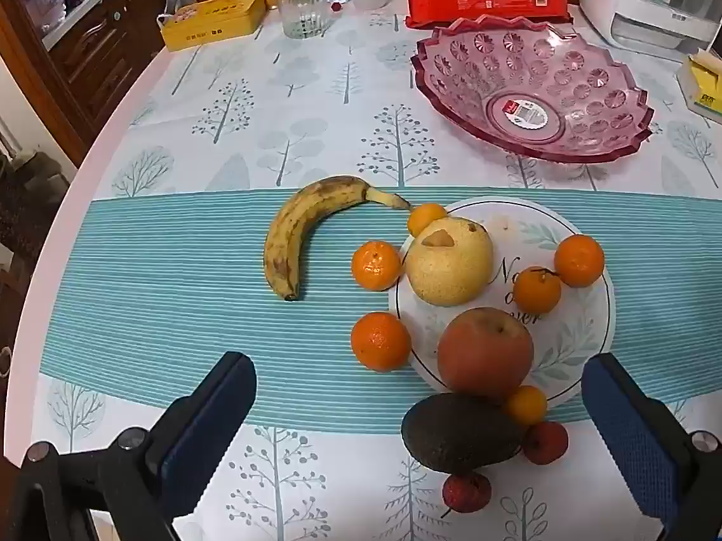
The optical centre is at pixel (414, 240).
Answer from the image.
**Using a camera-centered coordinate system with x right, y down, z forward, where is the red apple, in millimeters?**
[47, 71, 249]

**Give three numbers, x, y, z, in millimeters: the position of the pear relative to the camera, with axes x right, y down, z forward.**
[25, 13, 284]

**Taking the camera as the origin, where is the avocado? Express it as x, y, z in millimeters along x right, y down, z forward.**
[28, 116, 223]

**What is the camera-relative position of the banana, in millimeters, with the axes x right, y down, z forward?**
[-103, -9, 328]

